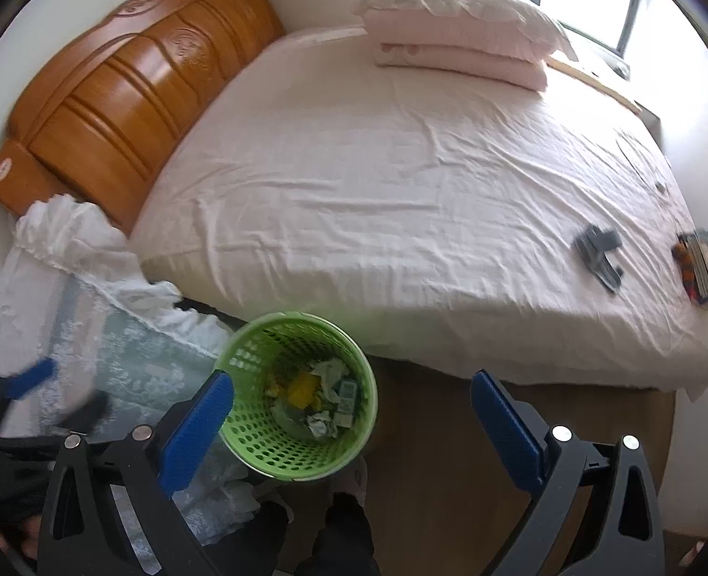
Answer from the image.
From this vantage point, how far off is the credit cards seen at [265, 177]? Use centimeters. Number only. Not in frame.
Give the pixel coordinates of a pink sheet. [399, 171]
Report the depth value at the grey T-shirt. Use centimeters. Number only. Not in the image.
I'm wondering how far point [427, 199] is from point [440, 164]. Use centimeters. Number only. 11.3
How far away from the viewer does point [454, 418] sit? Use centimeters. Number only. 83.1
